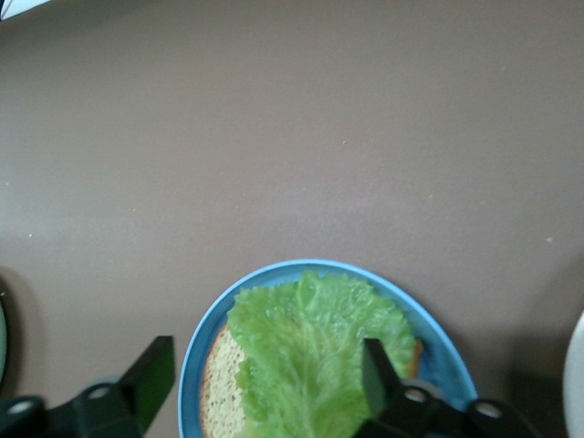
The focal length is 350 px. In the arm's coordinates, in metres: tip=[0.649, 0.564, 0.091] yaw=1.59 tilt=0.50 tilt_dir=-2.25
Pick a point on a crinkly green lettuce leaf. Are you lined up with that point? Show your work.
Crinkly green lettuce leaf: pixel (301, 330)
Spot straight below the gripper: (311, 334)
Gap right in the image ≈ -0.006 m
Gap up in the image ≈ 0.002 m
Image right, in the arm's axes = (cos(yaw), sin(yaw)) = (cos(1.59), sin(1.59)) = (-0.019, 1.000)
Image up, in the arm's axes = (-sin(yaw), cos(yaw)) = (-1.000, -0.019)
Move = gap right × image right + gap up × image up = -0.006 × (-0.019, 1.000) + 0.002 × (-1.000, -0.019) = (-0.002, -0.006) m
Goal = tip + move = (0.649, 0.564) + (-0.002, -0.006) = (0.647, 0.558) m
Length of the move = √((-0.002)² + (-0.006)²) = 0.006 m
Lined up (within 0.02 m)? 0.006 < 0.02, so yes
